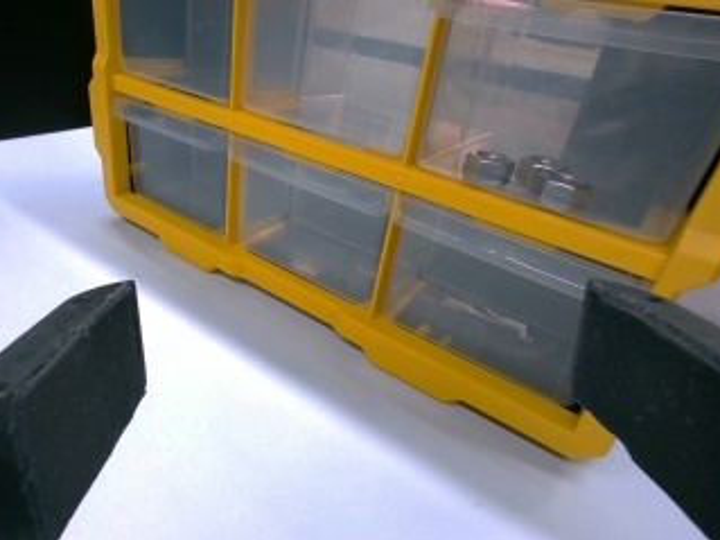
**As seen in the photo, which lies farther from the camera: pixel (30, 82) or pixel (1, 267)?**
Pixel (30, 82).

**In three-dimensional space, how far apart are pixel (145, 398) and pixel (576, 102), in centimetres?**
24.2 cm.

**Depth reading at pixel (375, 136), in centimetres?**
25.8 cm.

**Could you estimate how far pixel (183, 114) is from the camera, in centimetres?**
31.7 cm.

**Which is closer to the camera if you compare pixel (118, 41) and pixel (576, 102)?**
Pixel (576, 102).

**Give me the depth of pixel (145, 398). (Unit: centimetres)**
24.4 cm.

